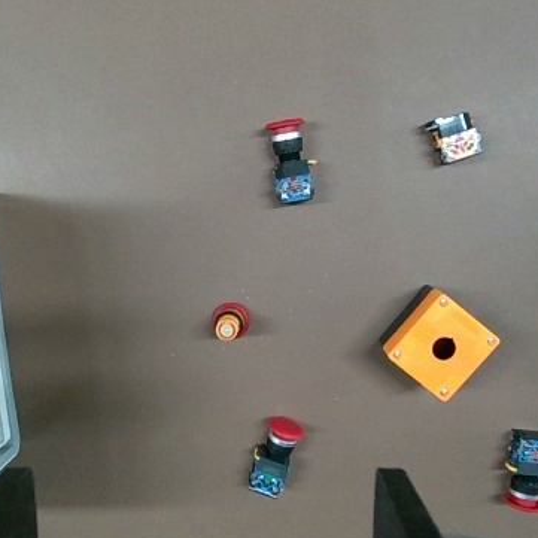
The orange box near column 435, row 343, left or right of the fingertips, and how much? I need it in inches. 7.0 inches right
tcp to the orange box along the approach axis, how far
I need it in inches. 14.6 inches
